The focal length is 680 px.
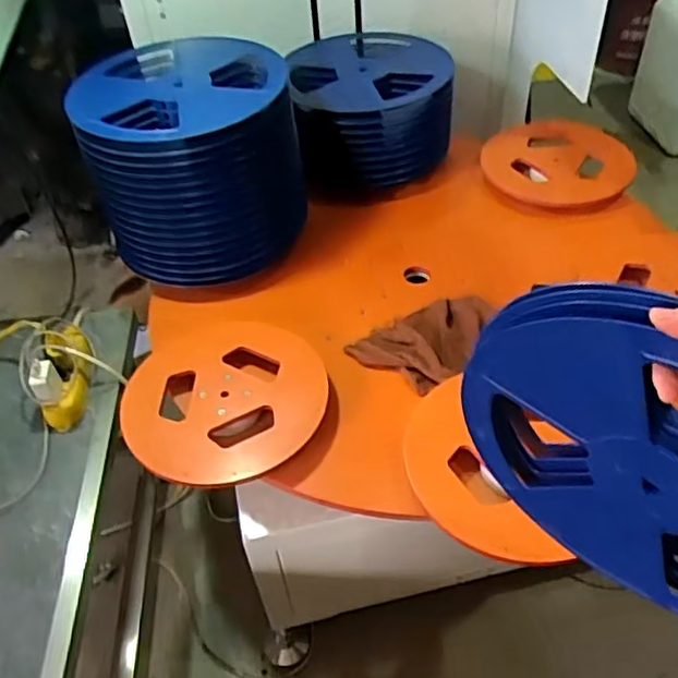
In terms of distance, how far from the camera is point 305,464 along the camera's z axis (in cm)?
82.9

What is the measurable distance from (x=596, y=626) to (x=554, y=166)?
78.5 centimetres

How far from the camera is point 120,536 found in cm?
123.9

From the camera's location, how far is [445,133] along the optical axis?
3.815ft

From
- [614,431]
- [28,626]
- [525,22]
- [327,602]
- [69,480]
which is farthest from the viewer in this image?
[525,22]

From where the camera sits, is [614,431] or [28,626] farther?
[28,626]

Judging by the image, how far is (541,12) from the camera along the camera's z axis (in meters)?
1.203

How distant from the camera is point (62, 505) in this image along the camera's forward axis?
87.1 centimetres

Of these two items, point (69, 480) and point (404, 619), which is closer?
point (69, 480)

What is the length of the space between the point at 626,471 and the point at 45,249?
5.721 feet

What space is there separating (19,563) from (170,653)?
0.448m

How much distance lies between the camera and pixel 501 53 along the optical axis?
49.98 inches

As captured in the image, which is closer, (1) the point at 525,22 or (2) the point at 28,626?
(2) the point at 28,626

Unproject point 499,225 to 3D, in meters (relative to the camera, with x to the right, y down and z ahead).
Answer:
(0.272, -0.193, 1.144)

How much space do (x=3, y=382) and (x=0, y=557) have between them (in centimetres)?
29.7

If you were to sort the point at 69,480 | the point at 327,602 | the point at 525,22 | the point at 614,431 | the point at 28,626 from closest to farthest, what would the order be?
the point at 614,431 → the point at 28,626 → the point at 69,480 → the point at 327,602 → the point at 525,22

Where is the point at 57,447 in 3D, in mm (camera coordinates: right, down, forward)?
(-386, 149, 926)

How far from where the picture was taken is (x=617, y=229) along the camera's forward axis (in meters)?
1.120

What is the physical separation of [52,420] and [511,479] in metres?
0.630

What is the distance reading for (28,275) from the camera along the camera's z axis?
6.314 feet

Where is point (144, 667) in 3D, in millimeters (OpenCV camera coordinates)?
(-335, 565, 1163)

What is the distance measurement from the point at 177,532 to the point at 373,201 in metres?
0.701

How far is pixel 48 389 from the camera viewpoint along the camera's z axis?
3.006ft
